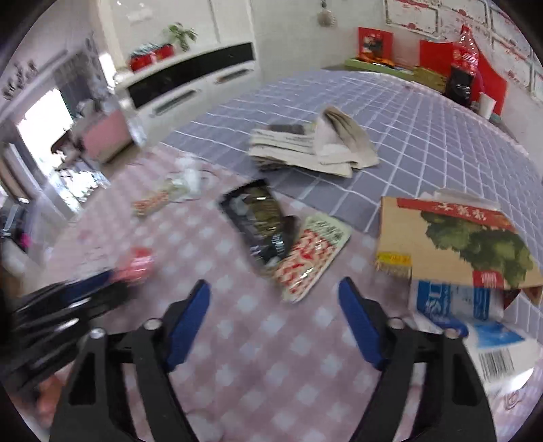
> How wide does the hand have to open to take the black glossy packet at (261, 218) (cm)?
Roughly 4.1 cm
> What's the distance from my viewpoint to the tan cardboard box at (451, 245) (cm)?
Roughly 10.2 cm
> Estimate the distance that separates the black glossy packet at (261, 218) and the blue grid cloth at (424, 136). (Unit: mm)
Roughly 310 mm
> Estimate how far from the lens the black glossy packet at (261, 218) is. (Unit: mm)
Roughly 168 mm
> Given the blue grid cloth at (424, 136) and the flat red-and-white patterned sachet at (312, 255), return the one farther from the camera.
The blue grid cloth
